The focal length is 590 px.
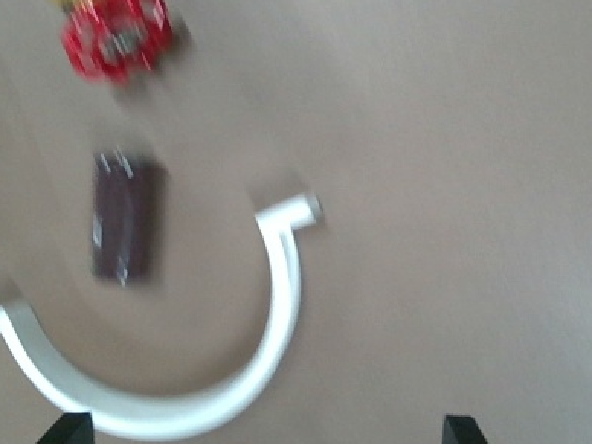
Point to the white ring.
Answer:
(176,420)

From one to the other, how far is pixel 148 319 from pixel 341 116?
14.9 centimetres

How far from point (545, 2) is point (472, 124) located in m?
0.061

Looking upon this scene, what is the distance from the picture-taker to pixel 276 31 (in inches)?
11.11

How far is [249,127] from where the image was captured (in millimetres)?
293

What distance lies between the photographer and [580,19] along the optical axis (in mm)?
258

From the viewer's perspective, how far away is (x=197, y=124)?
0.297 meters

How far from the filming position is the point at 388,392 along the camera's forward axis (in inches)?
11.95

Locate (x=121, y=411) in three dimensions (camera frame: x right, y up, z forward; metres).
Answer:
(-0.093, -0.100, 0.314)

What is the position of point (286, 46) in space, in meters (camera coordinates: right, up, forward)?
(-0.005, 0.084, 0.283)

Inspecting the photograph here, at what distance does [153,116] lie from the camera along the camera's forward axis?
0.300 meters

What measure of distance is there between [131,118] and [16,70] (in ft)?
0.224

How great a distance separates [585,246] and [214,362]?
0.641 feet

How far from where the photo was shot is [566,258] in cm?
27.6

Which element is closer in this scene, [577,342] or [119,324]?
[577,342]

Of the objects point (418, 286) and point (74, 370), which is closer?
point (418, 286)

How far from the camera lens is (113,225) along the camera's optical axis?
0.292 m
